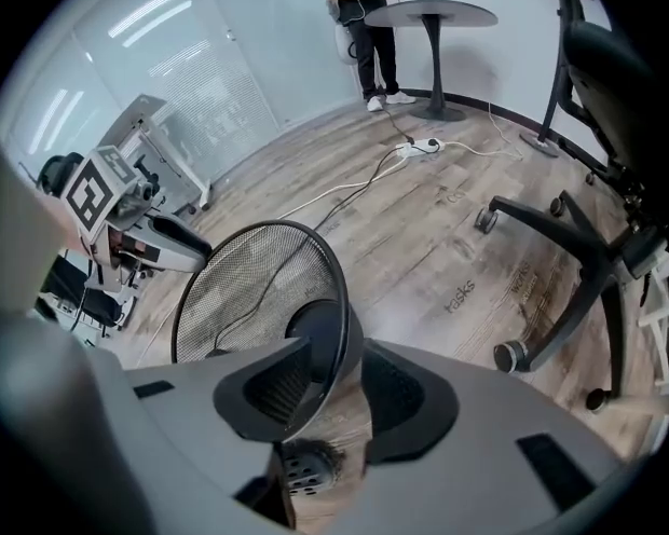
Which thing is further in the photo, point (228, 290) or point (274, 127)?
point (274, 127)

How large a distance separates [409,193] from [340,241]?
297 millimetres

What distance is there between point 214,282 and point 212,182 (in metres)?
1.323

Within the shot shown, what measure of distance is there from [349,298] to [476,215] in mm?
464

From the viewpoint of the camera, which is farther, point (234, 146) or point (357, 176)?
point (234, 146)

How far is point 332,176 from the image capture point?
0.668 meters

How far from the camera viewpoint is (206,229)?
0.820 m

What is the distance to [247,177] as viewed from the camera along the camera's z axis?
988 mm

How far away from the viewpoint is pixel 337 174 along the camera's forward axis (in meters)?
0.668

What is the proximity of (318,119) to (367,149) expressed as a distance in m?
1.098

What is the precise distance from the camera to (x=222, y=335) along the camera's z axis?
45.1 cm

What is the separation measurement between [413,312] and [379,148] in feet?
2.593

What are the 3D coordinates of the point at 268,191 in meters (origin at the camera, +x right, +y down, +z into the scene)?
(-0.351, -0.397, 0.777)

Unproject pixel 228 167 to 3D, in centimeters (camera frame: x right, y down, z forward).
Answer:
(-103.7, -95.6, 127.0)

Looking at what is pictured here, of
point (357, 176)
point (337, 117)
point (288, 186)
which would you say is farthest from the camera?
point (337, 117)

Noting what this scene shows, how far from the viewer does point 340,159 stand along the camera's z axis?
731 mm

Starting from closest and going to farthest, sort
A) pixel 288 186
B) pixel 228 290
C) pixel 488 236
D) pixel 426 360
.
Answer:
pixel 426 360 < pixel 488 236 < pixel 228 290 < pixel 288 186

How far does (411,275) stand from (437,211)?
0.238m

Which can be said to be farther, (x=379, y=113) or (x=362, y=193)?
(x=379, y=113)

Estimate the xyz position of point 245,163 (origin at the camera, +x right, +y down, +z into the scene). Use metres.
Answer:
(-0.796, -0.916, 1.195)

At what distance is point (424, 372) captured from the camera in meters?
0.060

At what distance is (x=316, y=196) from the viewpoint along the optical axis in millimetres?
626

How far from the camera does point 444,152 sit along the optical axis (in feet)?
1.838
